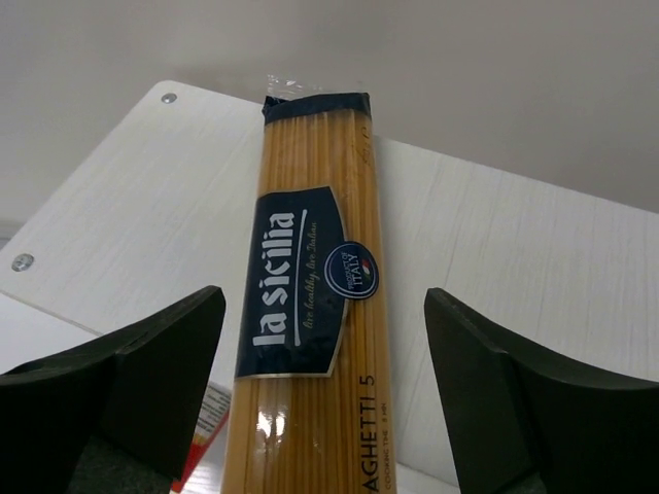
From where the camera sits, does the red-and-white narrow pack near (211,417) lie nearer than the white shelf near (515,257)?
no
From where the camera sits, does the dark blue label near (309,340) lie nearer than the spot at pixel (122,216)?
yes
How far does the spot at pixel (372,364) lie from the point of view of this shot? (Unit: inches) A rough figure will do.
Its depth is about 7 in.
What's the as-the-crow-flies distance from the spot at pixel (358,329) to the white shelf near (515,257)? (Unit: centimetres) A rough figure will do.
Around 12 cm.
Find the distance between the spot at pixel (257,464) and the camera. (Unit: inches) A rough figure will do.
About 7 in from the camera.
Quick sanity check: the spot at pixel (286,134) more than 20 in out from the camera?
no
